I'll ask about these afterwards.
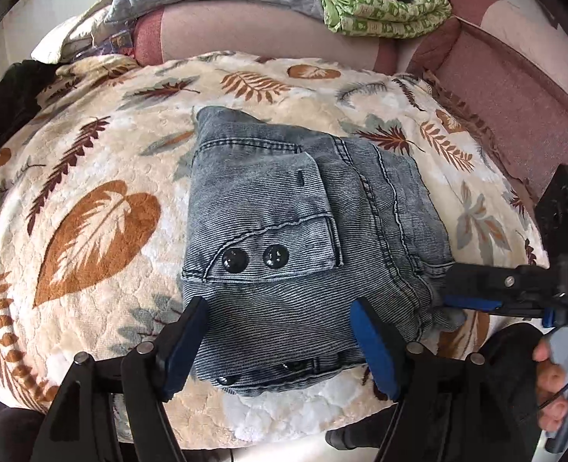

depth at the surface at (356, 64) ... 56.2 centimetres.
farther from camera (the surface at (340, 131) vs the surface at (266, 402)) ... The surface at (340, 131).
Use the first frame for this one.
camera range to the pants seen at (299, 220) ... 13.9 centimetres.
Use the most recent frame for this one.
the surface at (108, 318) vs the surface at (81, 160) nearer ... The surface at (108, 318).
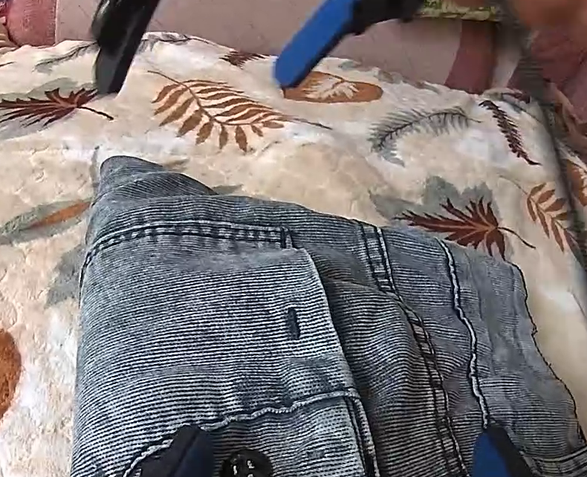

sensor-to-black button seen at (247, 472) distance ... 11.4 centimetres.
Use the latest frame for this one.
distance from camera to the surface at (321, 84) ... 53.6 centimetres.
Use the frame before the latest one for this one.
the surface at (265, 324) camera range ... 11.2 centimetres.
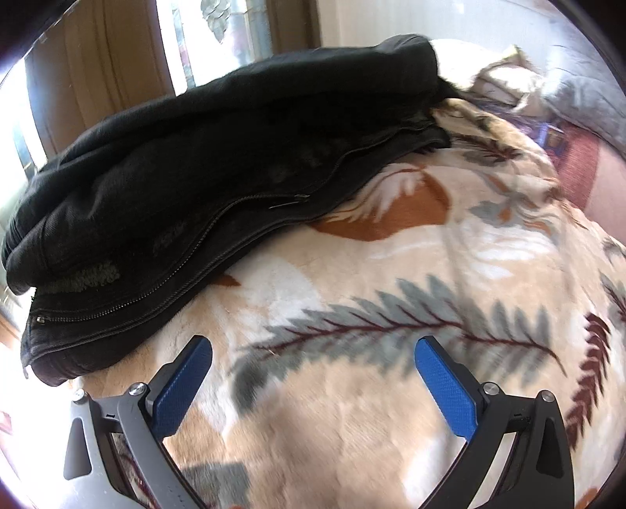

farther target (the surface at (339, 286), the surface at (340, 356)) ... The surface at (339, 286).
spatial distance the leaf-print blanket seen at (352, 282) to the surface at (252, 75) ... 15.7 centimetres.
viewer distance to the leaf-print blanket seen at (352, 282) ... 14.5 centimetres.
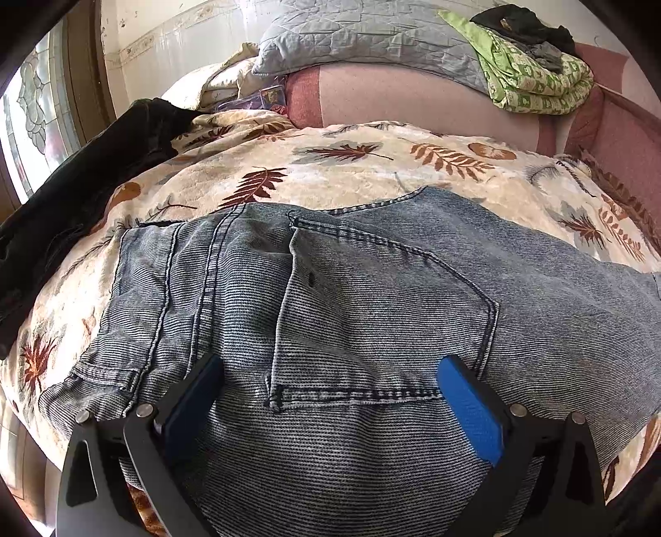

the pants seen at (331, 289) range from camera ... 12.2 centimetres.
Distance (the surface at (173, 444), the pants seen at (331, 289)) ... 9.5 centimetres.
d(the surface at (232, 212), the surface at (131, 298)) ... 9.0 centimetres.
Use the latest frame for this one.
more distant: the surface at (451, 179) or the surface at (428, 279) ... The surface at (451, 179).
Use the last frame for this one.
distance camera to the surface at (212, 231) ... 14.3 centimetres.
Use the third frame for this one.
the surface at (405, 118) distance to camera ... 22.6 centimetres.
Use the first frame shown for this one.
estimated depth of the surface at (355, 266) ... 13.6 centimetres.
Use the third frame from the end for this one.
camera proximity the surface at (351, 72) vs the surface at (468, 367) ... The surface at (468, 367).
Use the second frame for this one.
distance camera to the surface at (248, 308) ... 15.5 centimetres.
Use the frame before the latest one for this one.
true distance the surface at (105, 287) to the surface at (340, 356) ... 14.8 centimetres.
